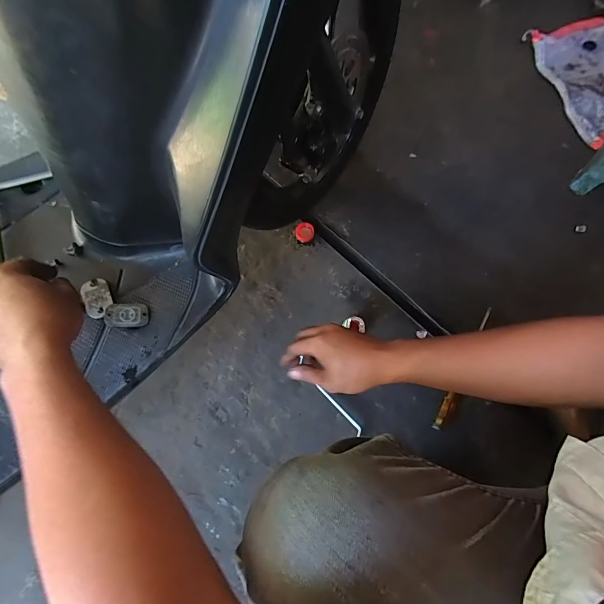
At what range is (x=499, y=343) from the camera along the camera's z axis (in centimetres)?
38.3

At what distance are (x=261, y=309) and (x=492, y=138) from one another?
75.9cm

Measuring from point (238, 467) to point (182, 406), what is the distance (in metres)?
0.15

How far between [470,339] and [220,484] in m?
0.48

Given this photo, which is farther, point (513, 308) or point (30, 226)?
point (513, 308)

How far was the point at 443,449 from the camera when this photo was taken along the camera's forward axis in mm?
634

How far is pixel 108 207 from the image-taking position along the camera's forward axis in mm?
380

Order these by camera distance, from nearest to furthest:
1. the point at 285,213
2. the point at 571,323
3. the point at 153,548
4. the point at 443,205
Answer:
1. the point at 153,548
2. the point at 571,323
3. the point at 285,213
4. the point at 443,205

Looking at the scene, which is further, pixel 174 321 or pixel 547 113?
pixel 547 113

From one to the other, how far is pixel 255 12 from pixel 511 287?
65.6 cm

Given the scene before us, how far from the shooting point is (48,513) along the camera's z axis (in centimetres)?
21.8

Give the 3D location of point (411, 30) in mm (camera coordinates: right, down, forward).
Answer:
(298, -737, 971)

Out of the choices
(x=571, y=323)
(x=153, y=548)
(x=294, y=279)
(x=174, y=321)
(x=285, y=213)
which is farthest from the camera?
(x=294, y=279)

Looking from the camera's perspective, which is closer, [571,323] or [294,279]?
[571,323]

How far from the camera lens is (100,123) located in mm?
283

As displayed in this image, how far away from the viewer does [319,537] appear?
0.691 feet

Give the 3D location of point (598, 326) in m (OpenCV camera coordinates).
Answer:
(0.280, 0.024, 0.342)

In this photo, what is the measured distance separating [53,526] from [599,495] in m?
0.37

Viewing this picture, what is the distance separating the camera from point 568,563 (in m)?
0.19

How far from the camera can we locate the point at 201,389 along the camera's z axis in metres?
0.67

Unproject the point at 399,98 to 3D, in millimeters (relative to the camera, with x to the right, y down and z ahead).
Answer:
(257, -535, 941)

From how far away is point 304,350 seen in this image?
46.3 cm

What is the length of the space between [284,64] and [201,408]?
557 mm
